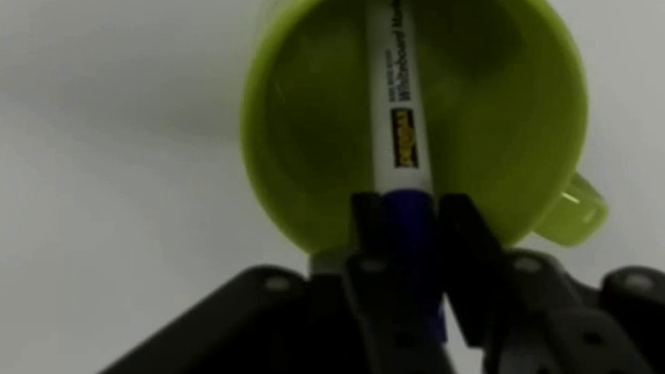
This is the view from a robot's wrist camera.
Input: How far off is the marker at (397, 74) from whoever took this picture? (Unit: meters) Use a full sentence.
Output: The camera's distance to the marker at (397, 74) comes out to 0.186 m.
Input: Of the spot at pixel (223, 27) and the spot at pixel (605, 227), which is a longer way from the camera? Answer in a sentence.
Output: Depth comparison of the spot at pixel (223, 27) and the spot at pixel (605, 227): the farther is the spot at pixel (605, 227).
Input: In three-dimensional space, how far apart are the spot at pixel (215, 46) and the marker at (397, 74)? (Unit: meters) Answer in a sentence.
Output: The actual distance between the spot at pixel (215, 46) and the marker at (397, 74) is close to 0.087 m.
